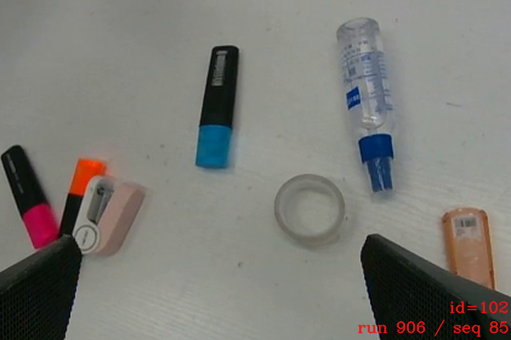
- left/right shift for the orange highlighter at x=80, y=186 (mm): left 123
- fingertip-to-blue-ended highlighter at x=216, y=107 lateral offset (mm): left 6
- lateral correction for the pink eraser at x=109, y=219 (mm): left 92
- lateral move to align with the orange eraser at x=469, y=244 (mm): right 158
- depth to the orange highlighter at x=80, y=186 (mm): 409
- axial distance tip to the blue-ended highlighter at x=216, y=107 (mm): 211
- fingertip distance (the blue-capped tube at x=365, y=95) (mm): 223
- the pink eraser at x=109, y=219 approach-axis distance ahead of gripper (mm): 140
